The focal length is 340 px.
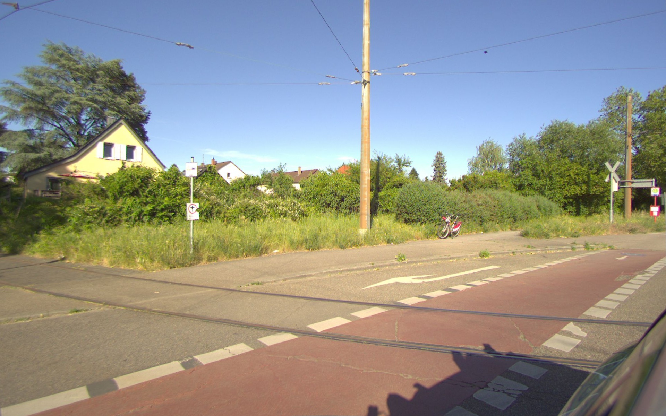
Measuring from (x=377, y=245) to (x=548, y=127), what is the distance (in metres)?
34.3

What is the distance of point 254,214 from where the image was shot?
1449 cm

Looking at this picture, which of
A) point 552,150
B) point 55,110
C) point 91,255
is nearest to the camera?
point 91,255

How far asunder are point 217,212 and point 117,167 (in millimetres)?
21240

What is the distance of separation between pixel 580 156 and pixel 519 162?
5.26 meters

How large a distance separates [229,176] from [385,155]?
59.0 metres

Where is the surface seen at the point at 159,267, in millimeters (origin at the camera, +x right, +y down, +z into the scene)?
(-3948, 1419, 8045)

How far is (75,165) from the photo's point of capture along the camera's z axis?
2753 centimetres

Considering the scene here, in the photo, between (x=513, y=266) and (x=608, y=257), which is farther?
(x=608, y=257)

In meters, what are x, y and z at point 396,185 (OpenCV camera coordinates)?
(4.42, -1.17, 22.44)

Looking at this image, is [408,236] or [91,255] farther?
[408,236]

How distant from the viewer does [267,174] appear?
21.4m

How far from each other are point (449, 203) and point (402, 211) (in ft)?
8.28

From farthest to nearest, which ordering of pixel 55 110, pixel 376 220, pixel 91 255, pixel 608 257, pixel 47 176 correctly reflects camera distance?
pixel 55 110, pixel 47 176, pixel 376 220, pixel 608 257, pixel 91 255

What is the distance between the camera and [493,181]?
3389 cm

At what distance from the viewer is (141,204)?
12.2 meters

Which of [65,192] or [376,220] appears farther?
[376,220]

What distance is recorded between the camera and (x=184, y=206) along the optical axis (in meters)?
12.9

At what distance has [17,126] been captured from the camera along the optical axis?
1325 inches

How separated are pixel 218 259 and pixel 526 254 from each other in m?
10.3

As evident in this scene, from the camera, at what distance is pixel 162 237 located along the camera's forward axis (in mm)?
9501

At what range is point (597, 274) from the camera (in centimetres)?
804

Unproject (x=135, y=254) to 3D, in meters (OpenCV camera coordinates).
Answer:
(-4.63, 1.18, 8.26)
